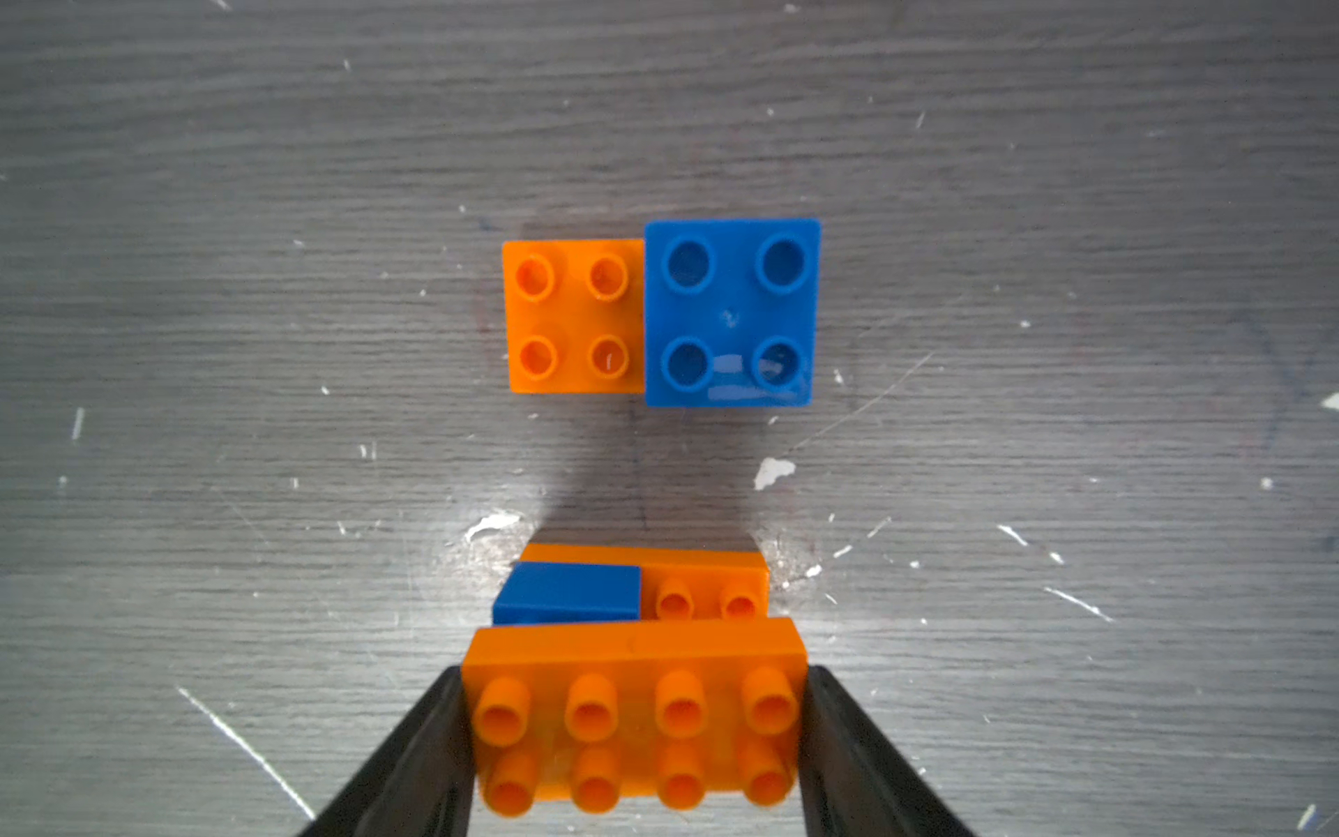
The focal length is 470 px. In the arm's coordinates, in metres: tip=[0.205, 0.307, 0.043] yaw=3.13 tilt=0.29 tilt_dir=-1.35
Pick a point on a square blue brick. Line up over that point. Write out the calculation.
Square blue brick: pixel (732, 274)
Going straight down, the gripper lands at: (651, 688)
Error right in the picture ≈ 0.013 m
Error up in the picture ≈ 0.076 m
Picture right, in the arm's axes = (cos(yaw), sin(yaw)) = (cos(3.13), sin(3.13)) = (-1.000, 0.012)
Picture up, in the arm's axes = (-sin(yaw), cos(yaw)) = (-0.012, -1.000)
Move = error right · picture right + error up · picture up = 0.013 · (-1.000, 0.012) + 0.076 · (-0.012, -1.000) = (-0.014, -0.076) m
Target = tip + move = (0.205, 0.307) + (-0.014, -0.076) = (0.191, 0.231) m
Distance to move = √((-0.014)² + (-0.076)²) = 0.077 m
Lined up already (within 0.02 m)? 0.077 ≥ 0.02, so no
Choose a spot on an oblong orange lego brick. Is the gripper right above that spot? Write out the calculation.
Oblong orange lego brick: pixel (694, 582)
Going straight down, the gripper lands at: (651, 688)
Error right in the picture ≈ 0.008 m
Error up in the picture ≈ 0.011 m
Picture right, in the arm's axes = (cos(yaw), sin(yaw)) = (cos(3.13), sin(3.13)) = (-1.000, 0.012)
Picture up, in the arm's axes = (-sin(yaw), cos(yaw)) = (-0.012, -1.000)
Move = error right · picture right + error up · picture up = 0.008 · (-1.000, 0.012) + 0.011 · (-0.012, -1.000) = (-0.008, -0.011) m
Target = tip + move = (0.205, 0.307) + (-0.008, -0.011) = (0.197, 0.296) m
Distance to move = √((-0.008)² + (-0.011)²) = 0.014 m
Lined up (within 0.02 m)? 0.014 < 0.02, so yes
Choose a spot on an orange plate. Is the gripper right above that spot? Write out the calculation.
Orange plate: pixel (574, 283)
Going straight down, the gripper lands at: (651, 688)
Error right in the picture ≈ -0.020 m
Error up in the picture ≈ 0.076 m
Picture right, in the arm's axes = (cos(yaw), sin(yaw)) = (cos(3.13), sin(3.13)) = (-1.000, 0.012)
Picture up, in the arm's axes = (-sin(yaw), cos(yaw)) = (-0.012, -1.000)
Move = error right · picture right + error up · picture up = -0.020 · (-1.000, 0.012) + 0.076 · (-0.012, -1.000) = (0.019, -0.076) m
Target = tip + move = (0.205, 0.307) + (0.019, -0.076) = (0.224, 0.231) m
Distance to move = √(0.019² + (-0.076)²) = 0.078 m
Lined up (within 0.02 m)? 0.078 ≥ 0.02, so no
